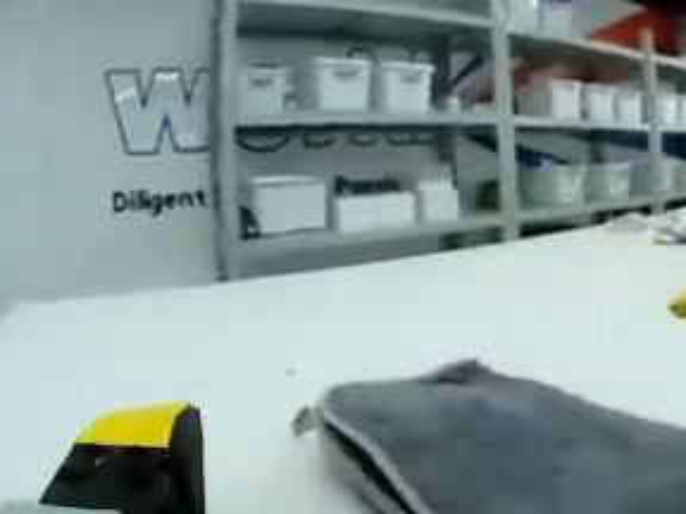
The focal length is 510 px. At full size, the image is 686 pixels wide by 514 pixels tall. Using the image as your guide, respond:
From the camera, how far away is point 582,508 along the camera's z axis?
22.2 cm

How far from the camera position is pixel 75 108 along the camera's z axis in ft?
7.689

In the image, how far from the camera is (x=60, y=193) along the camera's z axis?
7.748ft

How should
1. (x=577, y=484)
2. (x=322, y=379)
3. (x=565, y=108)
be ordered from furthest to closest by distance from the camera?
(x=565, y=108)
(x=322, y=379)
(x=577, y=484)

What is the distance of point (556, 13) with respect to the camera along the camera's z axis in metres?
2.787

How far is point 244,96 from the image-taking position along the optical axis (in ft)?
7.358

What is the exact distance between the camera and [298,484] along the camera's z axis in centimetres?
33.5

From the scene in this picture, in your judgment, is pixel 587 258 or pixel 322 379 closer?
pixel 322 379

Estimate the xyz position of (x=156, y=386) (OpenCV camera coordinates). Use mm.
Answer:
(-215, 146, 529)

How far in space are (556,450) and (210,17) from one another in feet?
9.399

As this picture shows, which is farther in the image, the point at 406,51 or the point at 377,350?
the point at 406,51

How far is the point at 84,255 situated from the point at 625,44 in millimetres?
4593

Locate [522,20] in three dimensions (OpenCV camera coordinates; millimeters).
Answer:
(1032, -1425, 2655)

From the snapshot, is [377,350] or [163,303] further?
[163,303]

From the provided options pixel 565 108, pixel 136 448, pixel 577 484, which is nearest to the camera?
pixel 136 448

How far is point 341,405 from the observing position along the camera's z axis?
360 mm

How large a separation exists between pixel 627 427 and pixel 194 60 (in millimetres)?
2774

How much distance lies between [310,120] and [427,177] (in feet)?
3.754

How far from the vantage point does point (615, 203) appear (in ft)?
9.944

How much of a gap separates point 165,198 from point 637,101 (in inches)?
127.30

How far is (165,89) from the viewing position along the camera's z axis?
254.0 centimetres

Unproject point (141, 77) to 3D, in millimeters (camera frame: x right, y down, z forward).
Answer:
(-1145, -900, 2481)

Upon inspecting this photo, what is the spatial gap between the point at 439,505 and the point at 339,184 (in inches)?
109.16
